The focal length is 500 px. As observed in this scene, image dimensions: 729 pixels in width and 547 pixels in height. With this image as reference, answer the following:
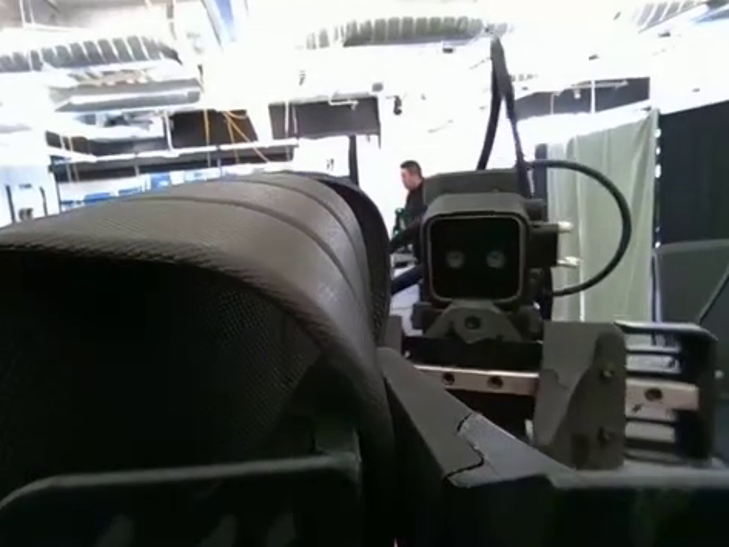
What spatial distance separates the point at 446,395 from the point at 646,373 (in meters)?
0.180

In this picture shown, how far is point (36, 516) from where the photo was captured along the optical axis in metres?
0.034

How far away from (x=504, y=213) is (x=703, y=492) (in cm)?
20.9

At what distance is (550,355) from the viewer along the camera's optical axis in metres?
0.219

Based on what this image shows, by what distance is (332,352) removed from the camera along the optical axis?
0.075m

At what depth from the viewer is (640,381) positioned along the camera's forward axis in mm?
223

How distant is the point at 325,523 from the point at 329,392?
42mm

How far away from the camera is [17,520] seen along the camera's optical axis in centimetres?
3.4

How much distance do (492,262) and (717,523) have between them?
21.1 centimetres

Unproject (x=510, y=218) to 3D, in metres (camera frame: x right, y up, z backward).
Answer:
(0.068, 0.026, -0.240)

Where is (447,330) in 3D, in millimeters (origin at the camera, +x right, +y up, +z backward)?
(38, -27, -238)

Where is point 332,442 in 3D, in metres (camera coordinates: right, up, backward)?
(-0.004, -0.022, -0.064)

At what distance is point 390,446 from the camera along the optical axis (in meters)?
0.076

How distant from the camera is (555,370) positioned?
0.215 metres

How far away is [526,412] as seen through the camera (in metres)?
0.212

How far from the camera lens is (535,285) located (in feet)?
0.794
